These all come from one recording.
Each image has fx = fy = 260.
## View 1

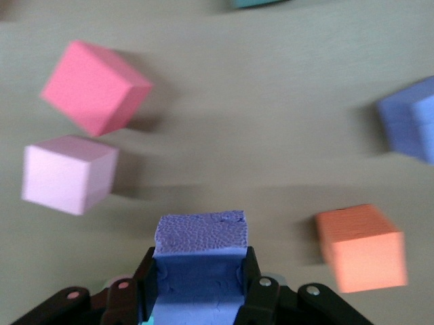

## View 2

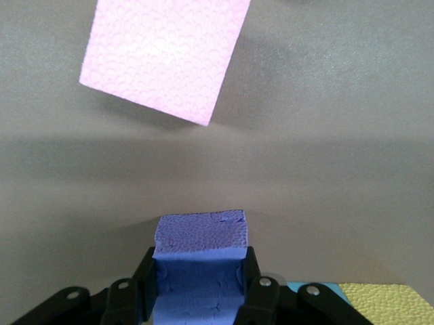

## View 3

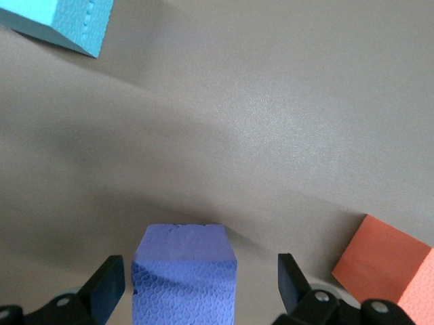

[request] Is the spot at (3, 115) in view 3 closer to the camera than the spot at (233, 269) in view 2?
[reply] nope
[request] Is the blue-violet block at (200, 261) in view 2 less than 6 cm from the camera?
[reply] nope
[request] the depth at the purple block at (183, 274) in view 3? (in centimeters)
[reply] 14.6 cm
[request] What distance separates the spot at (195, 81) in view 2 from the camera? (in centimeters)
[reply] 11.2 cm
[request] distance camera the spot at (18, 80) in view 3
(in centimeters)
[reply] 18.0 cm
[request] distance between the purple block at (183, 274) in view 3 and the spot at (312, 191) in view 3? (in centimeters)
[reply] 12.0 cm
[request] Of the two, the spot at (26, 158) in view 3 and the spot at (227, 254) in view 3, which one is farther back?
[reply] the spot at (26, 158) in view 3
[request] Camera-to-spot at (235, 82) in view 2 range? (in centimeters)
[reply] 17.4 cm
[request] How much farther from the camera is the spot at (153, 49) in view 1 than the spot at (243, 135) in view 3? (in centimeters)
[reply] 6.7 cm
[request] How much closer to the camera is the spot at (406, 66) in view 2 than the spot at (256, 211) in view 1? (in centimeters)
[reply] 13.1 cm
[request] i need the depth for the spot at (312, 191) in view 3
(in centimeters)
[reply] 20.9 cm
